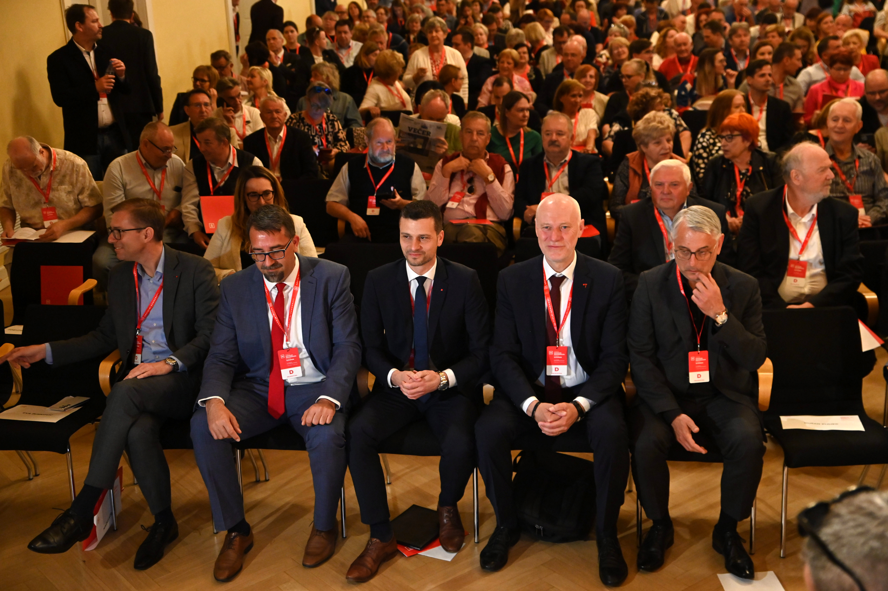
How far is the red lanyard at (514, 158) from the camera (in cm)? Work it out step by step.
Edge pixels: (507, 137), (518, 181)
Physical size ≈ 29.9 cm
Apparent size = √((518 - 507)² + (181 - 137)²) = 45 px
Focal length ≈ 1180 px
Depth = focal length · physical size / apparent size = 1180 · 29.9 / 45 = 784.0 cm
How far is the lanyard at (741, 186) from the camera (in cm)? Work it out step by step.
Edge pixels: (737, 165), (737, 216)
Physical size ≈ 26.5 cm
Apparent size = 216 - 165 = 51 px
Depth = focal length · physical size / apparent size = 1180 · 26.5 / 51 = 613.1 cm
